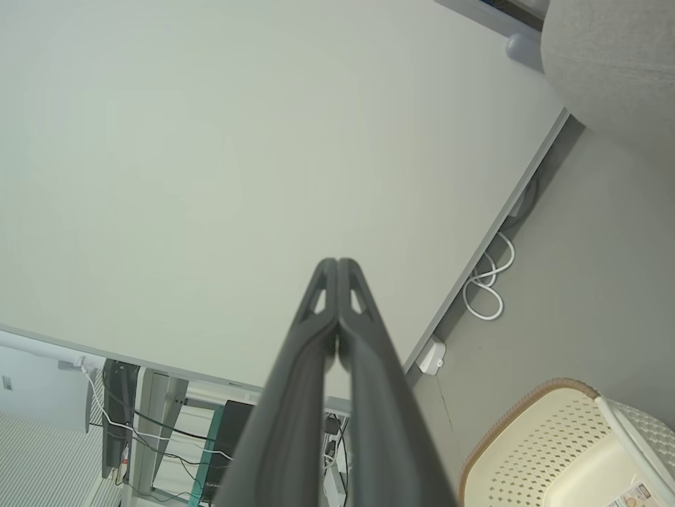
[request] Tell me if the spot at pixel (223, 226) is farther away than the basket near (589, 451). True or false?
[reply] true
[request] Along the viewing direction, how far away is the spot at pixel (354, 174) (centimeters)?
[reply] 68.4 cm
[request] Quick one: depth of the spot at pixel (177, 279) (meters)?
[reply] 0.787 m
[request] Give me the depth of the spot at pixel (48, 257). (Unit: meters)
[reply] 0.743 m
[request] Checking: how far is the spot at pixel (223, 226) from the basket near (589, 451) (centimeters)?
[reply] 73.9 cm
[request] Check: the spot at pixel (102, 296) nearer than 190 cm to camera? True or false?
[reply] true
